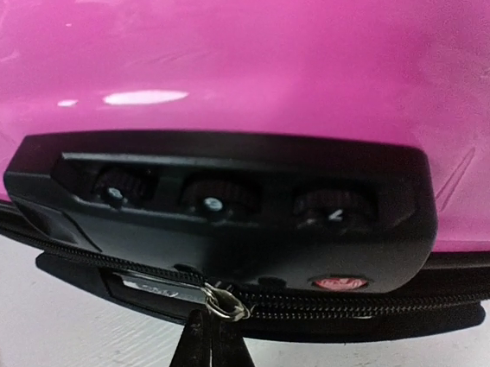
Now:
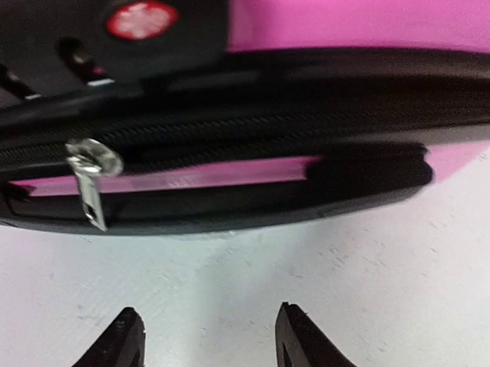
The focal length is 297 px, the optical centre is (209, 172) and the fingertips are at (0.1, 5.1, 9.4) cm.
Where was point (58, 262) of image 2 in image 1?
[106, 308]
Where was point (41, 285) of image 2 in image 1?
[84, 322]
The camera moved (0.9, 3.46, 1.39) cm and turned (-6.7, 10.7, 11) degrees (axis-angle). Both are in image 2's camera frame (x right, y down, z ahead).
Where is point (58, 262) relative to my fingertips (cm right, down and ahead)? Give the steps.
In image 1: (106, 308)
Lens distortion: too large to triangulate
Estimated depth ≈ 18.8 cm
Right of the camera ≈ -10.8 cm
Down from the camera ≈ 6.5 cm
From the fingertips = (right, down, depth) - fingertips = (-10.8, 6.5, 18.8) - (0.1, 5.1, 9.4) = (-10.9, 1.4, 9.4) cm
Between the fingers? no
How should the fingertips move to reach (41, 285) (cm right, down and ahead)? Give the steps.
In image 1: (84, 322)
Lens distortion: too large to triangulate
Estimated depth ≈ 18.3 cm
Right of the camera ≈ -12.3 cm
Down from the camera ≈ 8.3 cm
From the fingertips = (right, down, depth) - fingertips = (-12.3, 8.3, 18.3) - (0.1, 5.1, 9.4) = (-12.4, 3.2, 8.9) cm
Between the fingers? no
